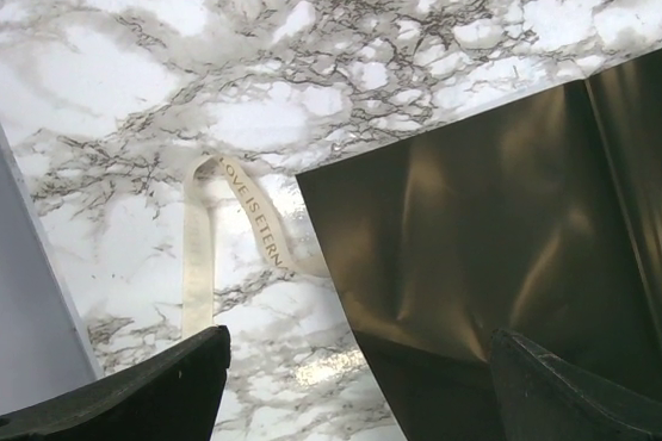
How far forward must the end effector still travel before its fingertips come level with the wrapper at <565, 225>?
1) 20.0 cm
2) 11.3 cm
1
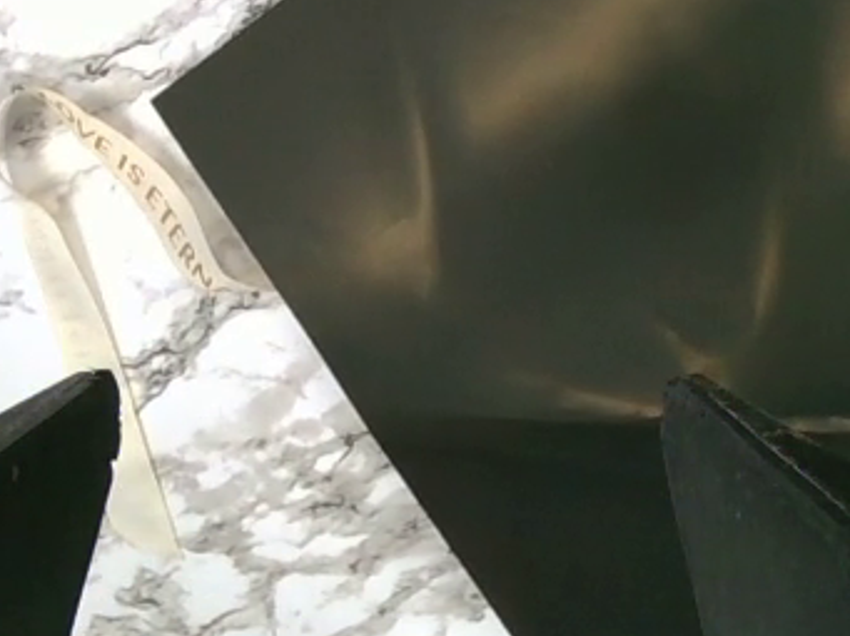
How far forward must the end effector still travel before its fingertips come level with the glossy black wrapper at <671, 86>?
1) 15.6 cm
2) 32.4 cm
1
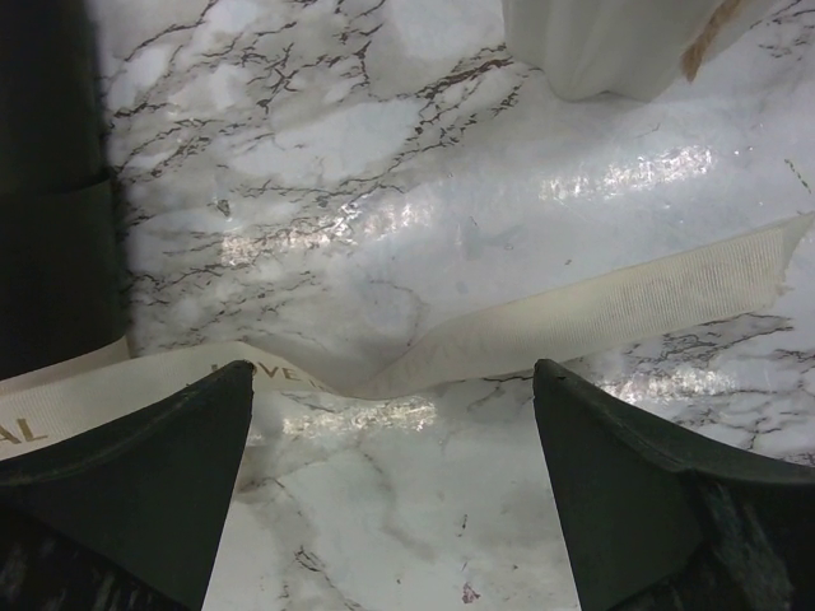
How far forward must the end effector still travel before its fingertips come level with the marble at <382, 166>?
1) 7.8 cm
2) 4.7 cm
1
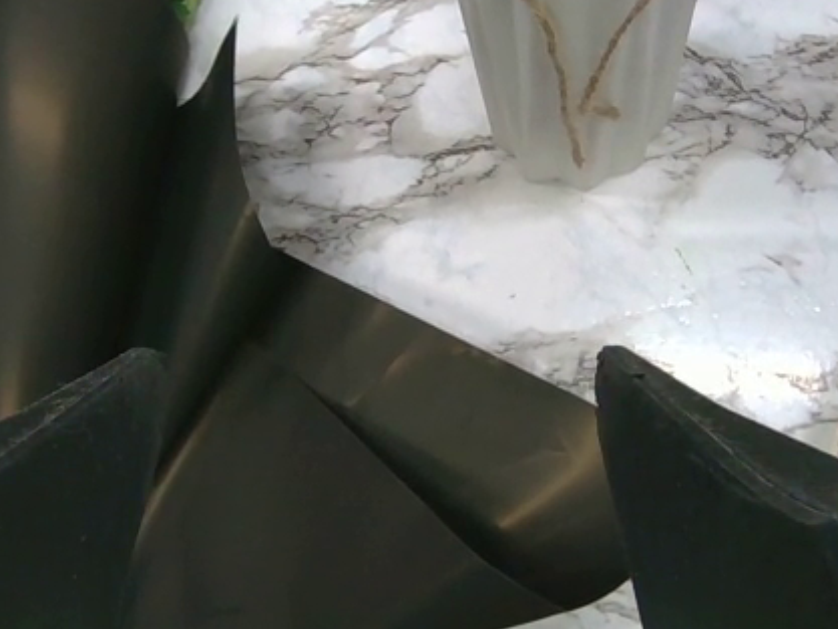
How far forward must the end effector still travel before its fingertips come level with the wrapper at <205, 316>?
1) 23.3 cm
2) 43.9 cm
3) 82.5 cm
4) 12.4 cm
4
